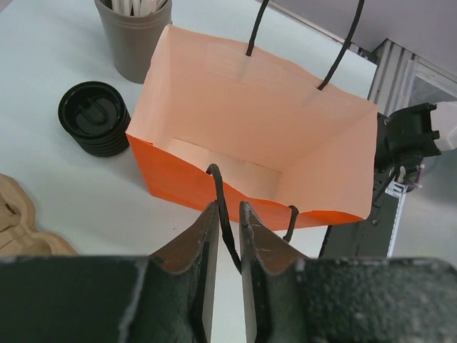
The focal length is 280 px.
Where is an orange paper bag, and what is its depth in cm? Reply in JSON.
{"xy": [288, 142], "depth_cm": 38.6}
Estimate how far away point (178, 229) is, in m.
0.456
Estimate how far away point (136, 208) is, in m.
0.452
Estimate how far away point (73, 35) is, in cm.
51.2
